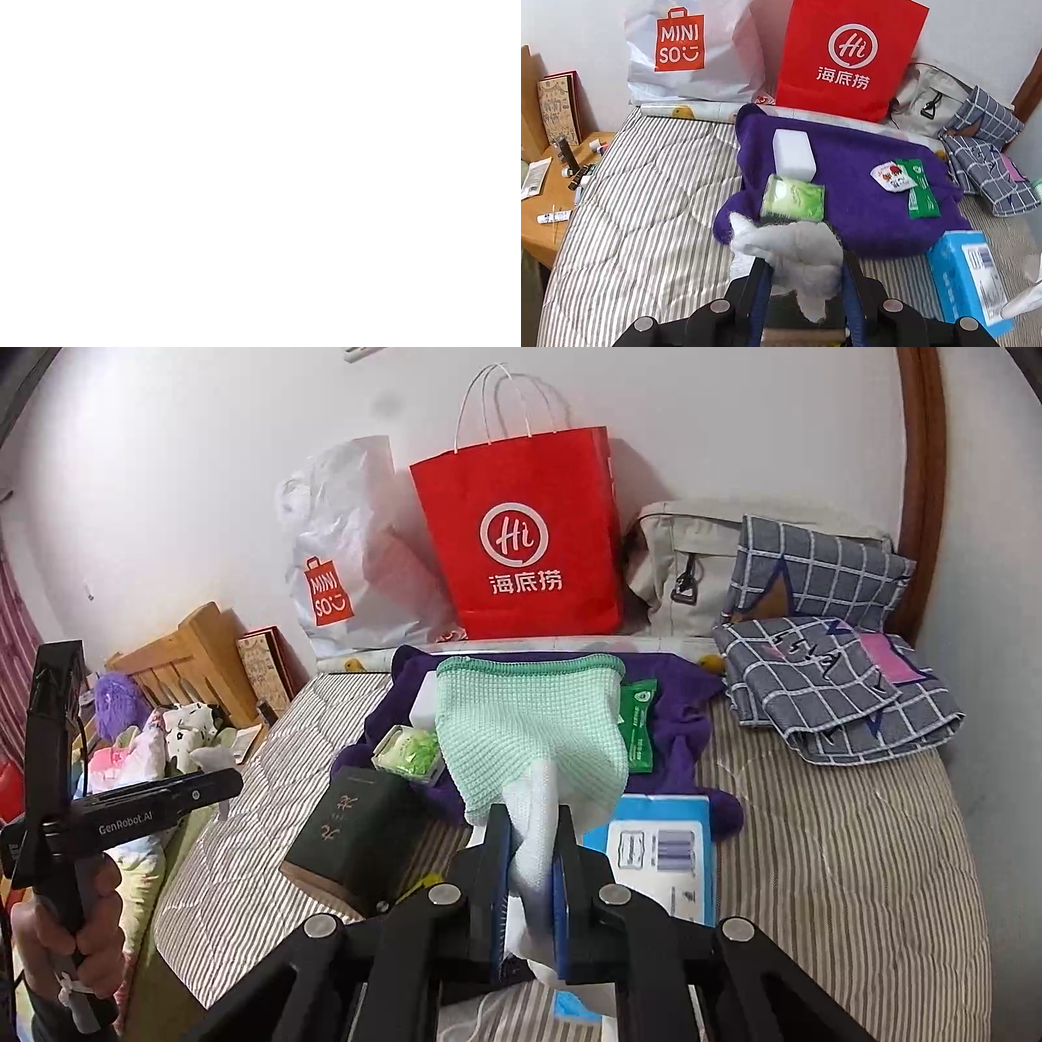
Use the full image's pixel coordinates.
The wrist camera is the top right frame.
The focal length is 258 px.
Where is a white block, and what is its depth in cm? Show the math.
Location: (793, 152)
Edge pixels: (774, 158), (812, 152)
Size in the image = √((812 − 774)² + (158 − 152)²) = 38 px
True size ≈ 5.6 cm
Distance = focal length × true size ÷ size in the image = 258 × 5.6 ÷ 38 = 38.0 cm
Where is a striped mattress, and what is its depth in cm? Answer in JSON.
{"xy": [642, 215], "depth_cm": 28.0}
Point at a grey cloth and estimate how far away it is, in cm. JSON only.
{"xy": [797, 249], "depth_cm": 11.5}
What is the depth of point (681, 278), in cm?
24.7
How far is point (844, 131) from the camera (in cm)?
42.2
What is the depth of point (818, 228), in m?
0.121
